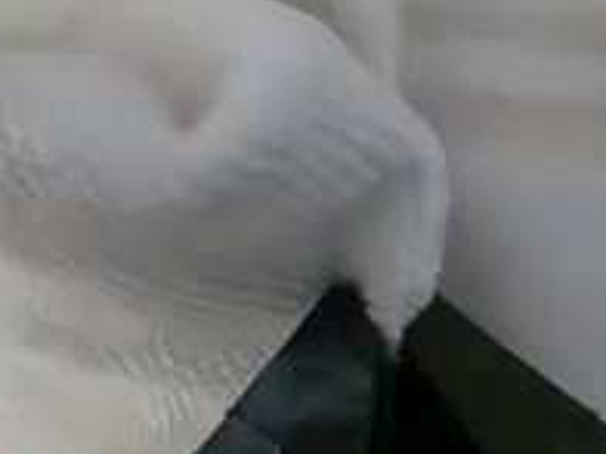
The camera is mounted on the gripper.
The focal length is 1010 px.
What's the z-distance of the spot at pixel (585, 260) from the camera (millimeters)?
Approximately 111 millimetres.
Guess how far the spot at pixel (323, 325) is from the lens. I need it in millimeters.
Somewhere near 87 millimetres.
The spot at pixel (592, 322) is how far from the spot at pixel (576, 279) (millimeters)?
About 5 millimetres, straight-line.
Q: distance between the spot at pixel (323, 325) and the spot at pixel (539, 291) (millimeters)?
~38 millimetres
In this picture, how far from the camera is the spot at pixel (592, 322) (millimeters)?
Somewhere near 112 millimetres.
